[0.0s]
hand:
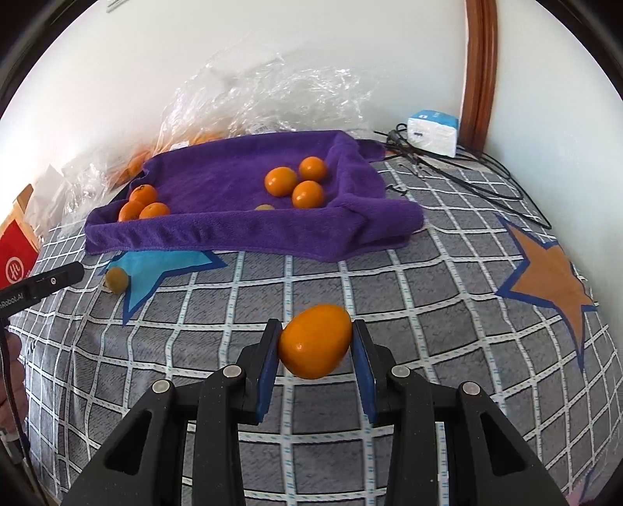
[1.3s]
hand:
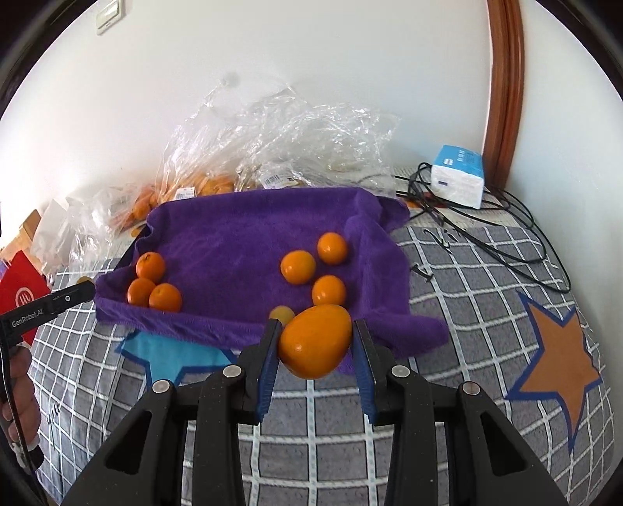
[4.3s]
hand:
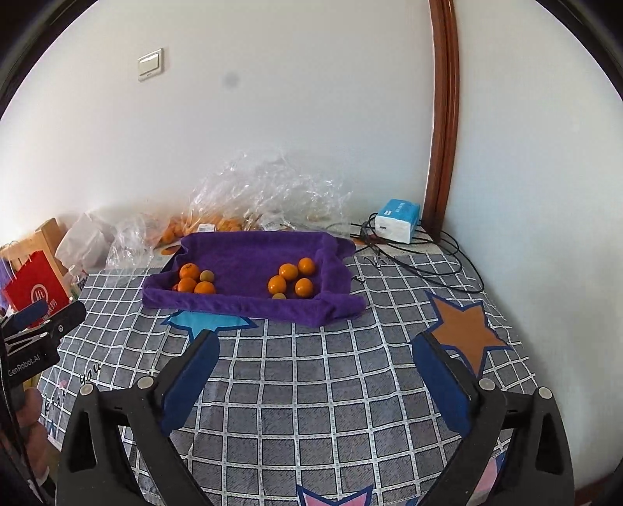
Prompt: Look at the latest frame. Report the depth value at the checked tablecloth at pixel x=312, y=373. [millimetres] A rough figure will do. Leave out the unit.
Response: 289

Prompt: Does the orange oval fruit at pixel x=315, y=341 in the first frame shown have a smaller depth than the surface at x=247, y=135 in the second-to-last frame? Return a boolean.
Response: true

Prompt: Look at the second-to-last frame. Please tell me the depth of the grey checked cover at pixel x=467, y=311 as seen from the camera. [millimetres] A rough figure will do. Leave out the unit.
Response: 197

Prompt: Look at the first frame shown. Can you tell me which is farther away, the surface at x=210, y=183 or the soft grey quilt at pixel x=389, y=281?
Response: surface at x=210, y=183

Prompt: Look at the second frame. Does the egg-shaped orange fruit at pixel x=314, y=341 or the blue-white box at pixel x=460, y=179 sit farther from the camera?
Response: blue-white box

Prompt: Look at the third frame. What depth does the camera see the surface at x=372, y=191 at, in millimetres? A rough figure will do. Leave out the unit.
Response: 643

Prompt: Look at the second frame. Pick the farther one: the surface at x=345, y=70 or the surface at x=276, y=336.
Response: surface at x=345, y=70

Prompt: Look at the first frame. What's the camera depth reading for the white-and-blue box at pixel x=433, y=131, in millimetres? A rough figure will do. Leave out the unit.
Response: 318

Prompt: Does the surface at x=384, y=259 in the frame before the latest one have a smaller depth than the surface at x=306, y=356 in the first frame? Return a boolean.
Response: false

